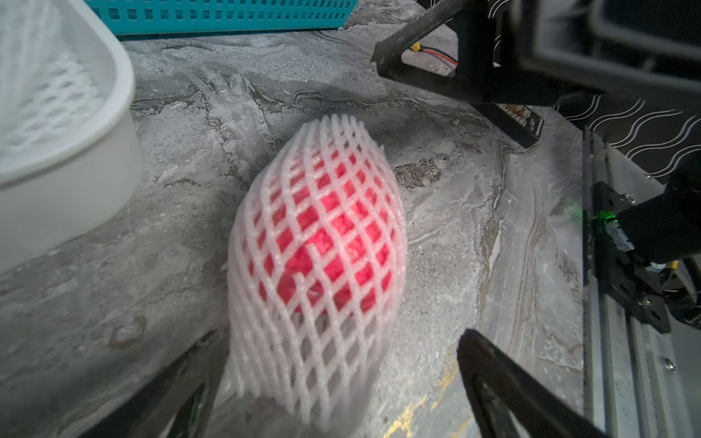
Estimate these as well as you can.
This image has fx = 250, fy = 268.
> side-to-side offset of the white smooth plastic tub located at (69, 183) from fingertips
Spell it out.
One hundred four millimetres to the left
